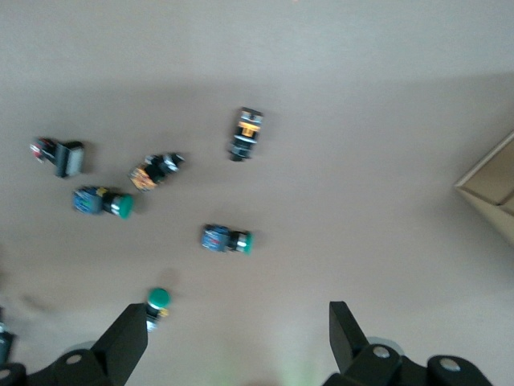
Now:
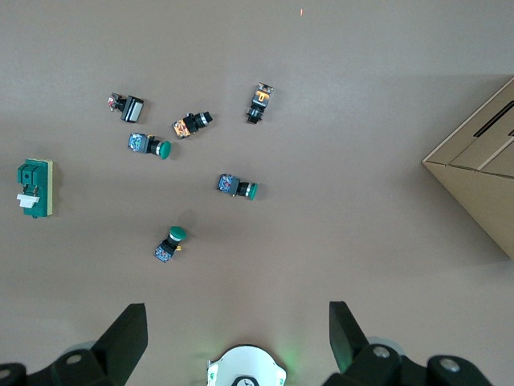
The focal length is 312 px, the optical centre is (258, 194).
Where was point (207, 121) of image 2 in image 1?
[176, 166]
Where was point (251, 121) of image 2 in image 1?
[236, 158]
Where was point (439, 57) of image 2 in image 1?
[487, 48]
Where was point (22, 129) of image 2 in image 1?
out of view
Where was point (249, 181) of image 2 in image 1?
[240, 229]
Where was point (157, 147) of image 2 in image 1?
[114, 206]
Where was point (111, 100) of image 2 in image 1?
[36, 149]
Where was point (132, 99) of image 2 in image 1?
[67, 148]
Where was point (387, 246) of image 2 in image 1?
[410, 281]
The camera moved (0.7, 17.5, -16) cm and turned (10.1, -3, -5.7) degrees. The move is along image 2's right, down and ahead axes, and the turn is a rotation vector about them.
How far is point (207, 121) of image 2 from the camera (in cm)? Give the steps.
In image 1: (176, 166)
Lens distortion: small
With the camera's turn undone = (176, 166) rotated by (-10.1, 3, 5.7) degrees = (194, 214)
Parallax in y = 214 − 121 = 93 px
Pixels from centre = 214 − 194 = 20 px
Depth = (focal length × move down − pixels from centre × move ahead) / parallax = (312 × 17.5 − 20 × (-16)) / 93 = (5460 − (-320)) / 93 = 5780 / 93 = 62.2 cm
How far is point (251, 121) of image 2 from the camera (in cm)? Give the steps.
In image 1: (236, 158)
Lens distortion: small
With the camera's turn undone = (236, 158) rotated by (-10.1, 3, 5.7) degrees = (253, 212)
Parallax in y = 212 − 121 = 91 px
Pixels from centre = 212 − 194 = 18 px
Depth = (focal length × move down − pixels from centre × move ahead) / parallax = (312 × 17.5 − 18 × (-16)) / 91 = (5460 − (-288)) / 91 = 5748 / 91 = 63.2 cm
